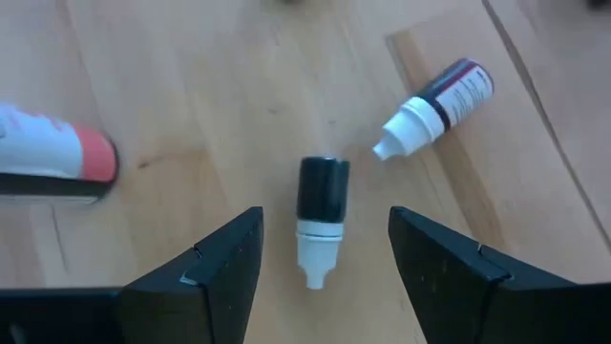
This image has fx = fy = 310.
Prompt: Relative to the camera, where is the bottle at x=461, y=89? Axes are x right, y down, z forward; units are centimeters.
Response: (5.4, -2.8, 10.6)

